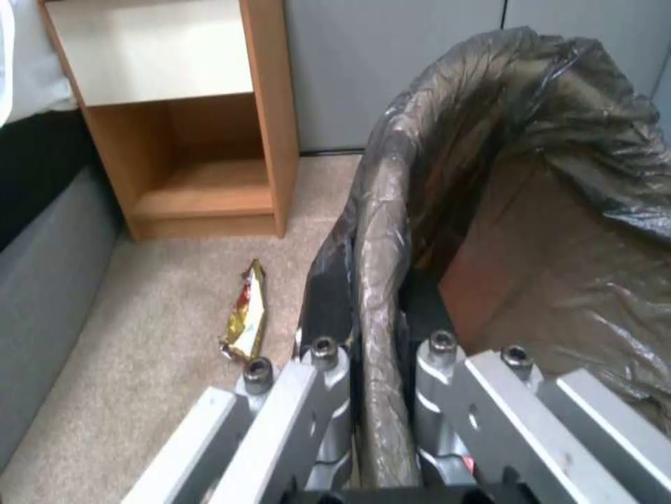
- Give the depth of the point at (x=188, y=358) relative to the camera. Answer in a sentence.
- The range from the camera to the point at (x=188, y=358) is 65.9 cm.
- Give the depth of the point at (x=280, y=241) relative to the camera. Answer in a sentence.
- The range from the camera to the point at (x=280, y=241) is 86.4 cm.
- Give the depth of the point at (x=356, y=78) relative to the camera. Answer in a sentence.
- The range from the camera to the point at (x=356, y=78) is 99.0 cm.
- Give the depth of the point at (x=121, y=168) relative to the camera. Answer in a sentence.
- The range from the camera to the point at (x=121, y=168) is 82.3 cm.
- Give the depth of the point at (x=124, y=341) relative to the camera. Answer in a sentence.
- The range from the camera to the point at (x=124, y=341) is 69.1 cm.
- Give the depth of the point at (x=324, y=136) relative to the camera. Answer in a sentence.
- The range from the camera to the point at (x=324, y=136) is 109.4 cm.
